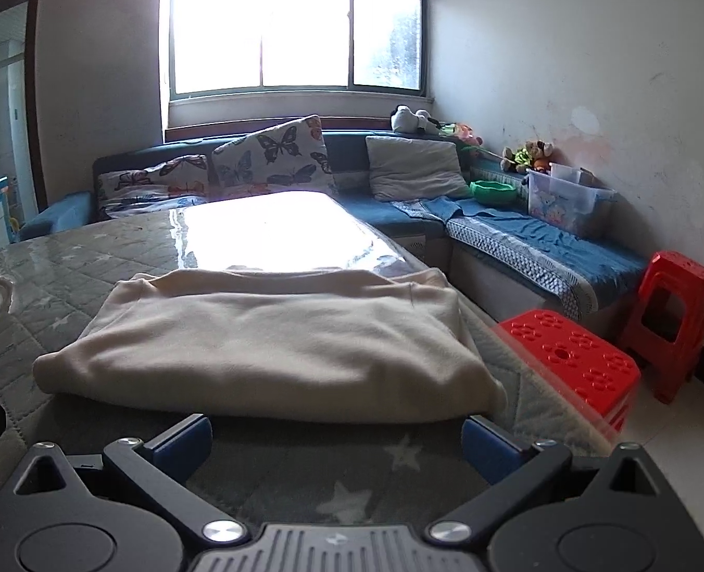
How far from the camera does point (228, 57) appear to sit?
247.3 centimetres

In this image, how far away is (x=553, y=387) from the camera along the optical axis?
0.722 feet

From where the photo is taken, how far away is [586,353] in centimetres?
60.0

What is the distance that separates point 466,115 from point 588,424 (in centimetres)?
292.5

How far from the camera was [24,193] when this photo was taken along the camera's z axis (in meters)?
3.111

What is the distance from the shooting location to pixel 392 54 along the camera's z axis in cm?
286.5

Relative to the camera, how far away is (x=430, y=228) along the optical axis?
1.782 metres

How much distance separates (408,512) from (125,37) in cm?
247.8

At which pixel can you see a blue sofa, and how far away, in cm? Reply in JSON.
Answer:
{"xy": [519, 246], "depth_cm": 145.7}

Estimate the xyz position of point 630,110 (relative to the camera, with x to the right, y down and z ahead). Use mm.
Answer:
(1369, -907, 1394)

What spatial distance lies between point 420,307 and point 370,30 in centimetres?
326.2

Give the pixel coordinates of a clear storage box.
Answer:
(566, 201)

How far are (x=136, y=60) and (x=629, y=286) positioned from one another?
8.753 feet

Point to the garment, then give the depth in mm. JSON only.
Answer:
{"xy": [274, 345], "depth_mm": 224}

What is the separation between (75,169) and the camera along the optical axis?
5.793 feet

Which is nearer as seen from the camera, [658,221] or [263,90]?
[658,221]

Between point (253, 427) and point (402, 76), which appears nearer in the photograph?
point (253, 427)

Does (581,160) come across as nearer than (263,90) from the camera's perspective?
Yes

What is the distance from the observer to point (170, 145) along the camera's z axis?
74.17 inches

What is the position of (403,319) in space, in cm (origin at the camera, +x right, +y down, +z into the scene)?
(3.2, 2.1, 24.0)
